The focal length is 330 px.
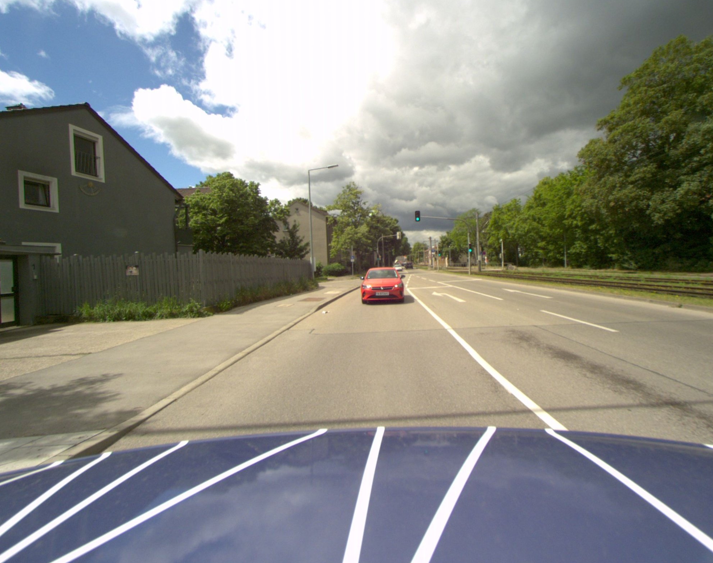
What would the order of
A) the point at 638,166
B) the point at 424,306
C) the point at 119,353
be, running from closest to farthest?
1. the point at 119,353
2. the point at 424,306
3. the point at 638,166

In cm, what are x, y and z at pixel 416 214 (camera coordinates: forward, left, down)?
(3071, -591, -646)

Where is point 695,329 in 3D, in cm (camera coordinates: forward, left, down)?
(659, -739, 104)

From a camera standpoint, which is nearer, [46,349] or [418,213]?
[46,349]

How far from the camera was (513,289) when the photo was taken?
649 inches

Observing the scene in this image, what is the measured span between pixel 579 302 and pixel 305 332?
963 cm

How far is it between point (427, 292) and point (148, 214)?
1540cm

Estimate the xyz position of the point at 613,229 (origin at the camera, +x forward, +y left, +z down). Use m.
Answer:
(28.50, -24.16, -4.89)

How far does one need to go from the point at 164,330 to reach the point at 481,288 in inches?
593

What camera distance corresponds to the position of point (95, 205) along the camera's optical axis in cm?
1536

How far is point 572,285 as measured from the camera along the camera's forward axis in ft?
56.7

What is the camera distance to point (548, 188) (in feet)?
147

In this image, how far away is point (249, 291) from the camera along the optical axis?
13524 millimetres

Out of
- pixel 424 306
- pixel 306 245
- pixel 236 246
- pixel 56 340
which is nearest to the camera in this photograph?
pixel 56 340

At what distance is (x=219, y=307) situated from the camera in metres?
11.4

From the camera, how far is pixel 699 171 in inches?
804

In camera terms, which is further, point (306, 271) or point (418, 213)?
point (418, 213)

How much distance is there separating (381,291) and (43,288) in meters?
10.9

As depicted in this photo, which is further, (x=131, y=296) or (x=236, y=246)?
(x=236, y=246)

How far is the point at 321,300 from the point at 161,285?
6.36m

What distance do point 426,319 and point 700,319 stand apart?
6766 millimetres

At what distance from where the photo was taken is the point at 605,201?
25507 mm

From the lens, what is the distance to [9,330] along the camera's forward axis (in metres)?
10.4
